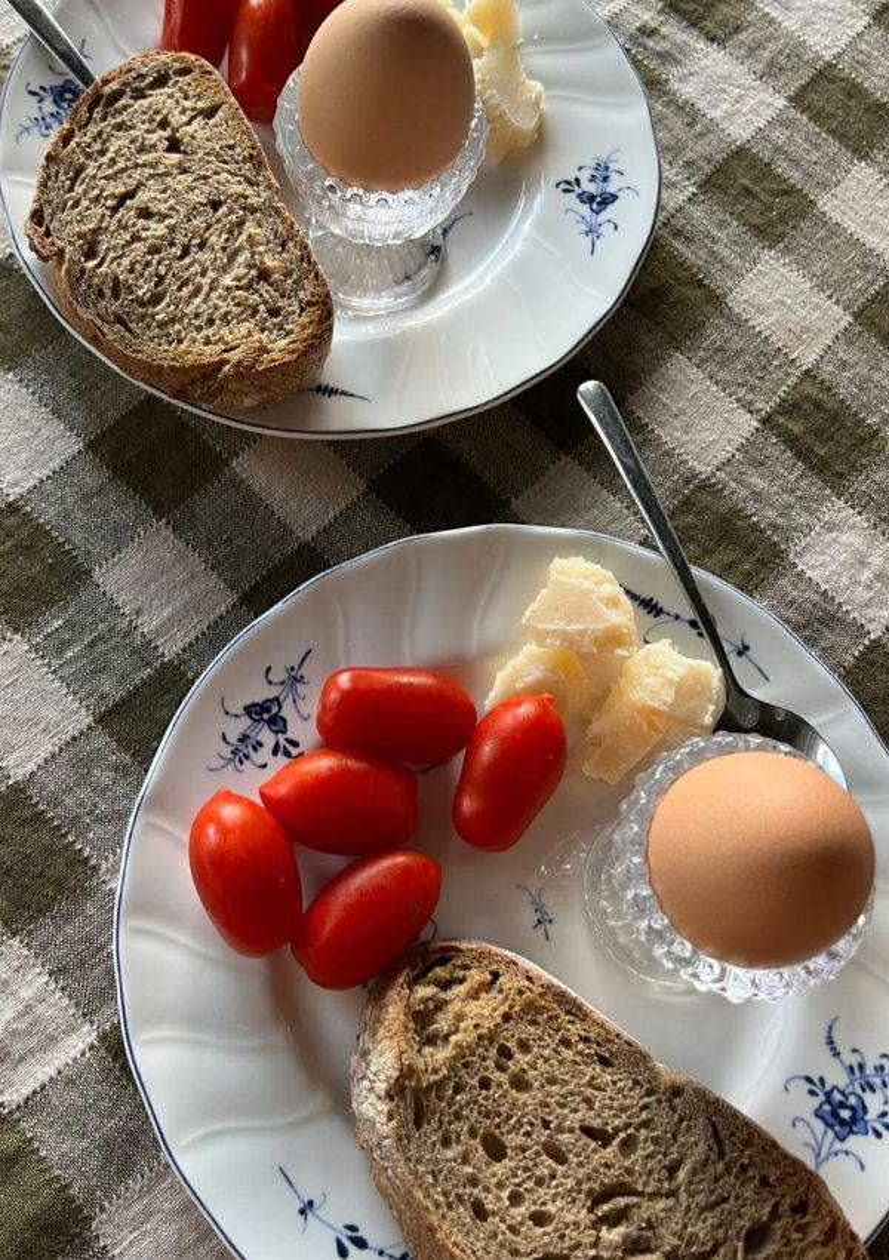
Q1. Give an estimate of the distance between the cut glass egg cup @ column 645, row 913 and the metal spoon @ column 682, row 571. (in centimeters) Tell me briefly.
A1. About 8.9 cm apart.

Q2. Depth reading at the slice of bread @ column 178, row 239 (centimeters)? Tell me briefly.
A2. It's 49.7 cm away.

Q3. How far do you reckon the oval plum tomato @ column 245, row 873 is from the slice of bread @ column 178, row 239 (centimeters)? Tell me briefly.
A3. Roughly 16.8 cm in a straight line.

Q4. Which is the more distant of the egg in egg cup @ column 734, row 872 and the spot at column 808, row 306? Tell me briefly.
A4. Probably the spot at column 808, row 306.

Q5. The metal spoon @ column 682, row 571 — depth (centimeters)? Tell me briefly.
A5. Somewhere near 48.9 cm.

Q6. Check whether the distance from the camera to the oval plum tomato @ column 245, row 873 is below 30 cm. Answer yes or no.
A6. no

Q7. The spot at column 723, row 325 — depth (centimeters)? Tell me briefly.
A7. Close to 54.1 cm.

